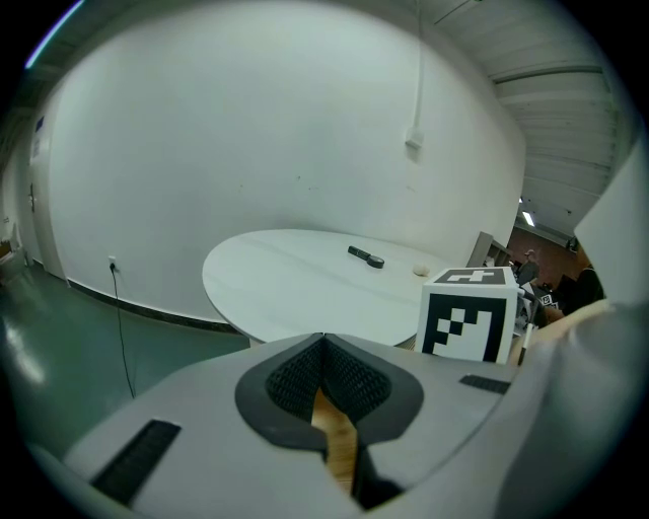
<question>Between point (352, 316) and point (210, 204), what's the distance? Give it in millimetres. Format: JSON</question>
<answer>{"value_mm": 746}</answer>
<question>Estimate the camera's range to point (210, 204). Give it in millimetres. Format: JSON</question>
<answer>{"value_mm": 580}</answer>
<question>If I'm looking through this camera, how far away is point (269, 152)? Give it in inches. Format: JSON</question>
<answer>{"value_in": 21.6}</answer>
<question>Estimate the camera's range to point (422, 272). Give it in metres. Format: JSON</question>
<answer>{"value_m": 0.419}</answer>
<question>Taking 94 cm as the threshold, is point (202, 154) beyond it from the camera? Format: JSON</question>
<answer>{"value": false}</answer>
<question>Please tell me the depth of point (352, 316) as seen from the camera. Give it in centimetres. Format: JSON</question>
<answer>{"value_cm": 21.1}</answer>
